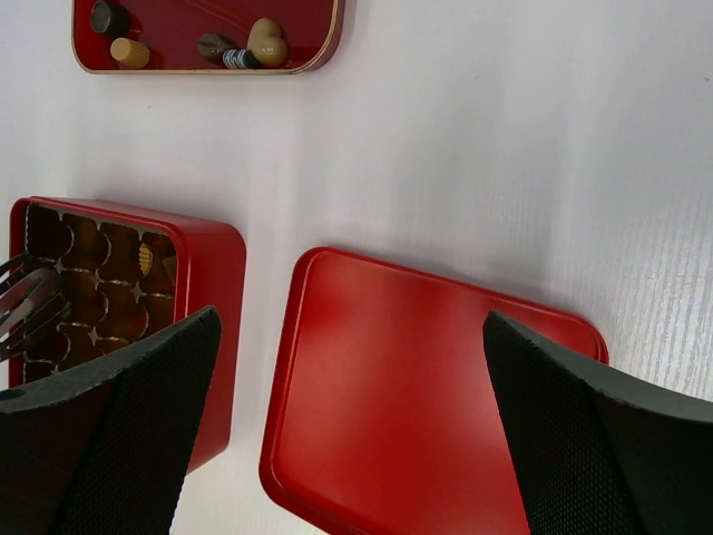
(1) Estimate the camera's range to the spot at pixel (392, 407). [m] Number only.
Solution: 0.271
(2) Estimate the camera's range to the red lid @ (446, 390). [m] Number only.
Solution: 0.255
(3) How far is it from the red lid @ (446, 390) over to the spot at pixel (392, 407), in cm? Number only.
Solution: 3.7
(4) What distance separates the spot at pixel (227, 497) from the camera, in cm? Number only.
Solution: 33.9
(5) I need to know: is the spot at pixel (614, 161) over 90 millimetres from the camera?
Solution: Yes
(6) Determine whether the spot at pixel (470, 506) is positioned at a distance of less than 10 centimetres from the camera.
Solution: No
